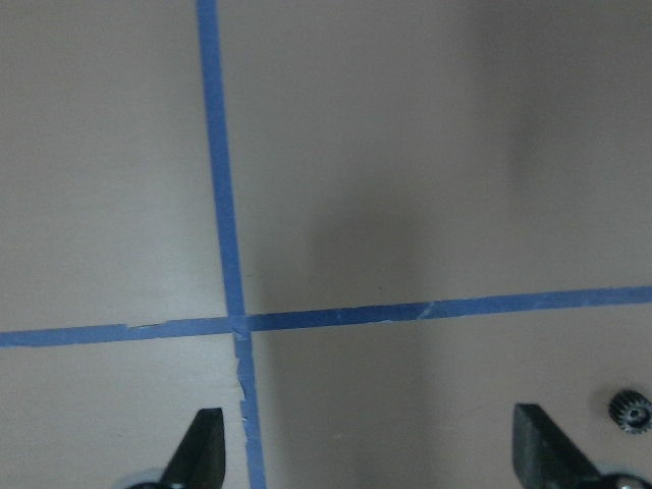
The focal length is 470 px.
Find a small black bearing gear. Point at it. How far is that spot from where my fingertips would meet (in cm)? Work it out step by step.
Where the fingertips would meet: at (365, 415), depth ≈ 16.0 cm
Small black bearing gear: at (630, 410), depth ≈ 26.4 cm
Ahead = object depth − fingertip depth = 26.4 − 16.0 = 10.4 cm
Right of the fingertips ≈ 15.7 cm
Down from the fingertips ≈ 3.4 cm
Straight-line distance = √(ahead² + right² + down²) = √(10.4² + 15.7² + 3.4²) = 19.1 cm
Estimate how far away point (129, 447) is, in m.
0.28
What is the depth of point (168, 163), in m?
0.25
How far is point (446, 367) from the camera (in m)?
0.27
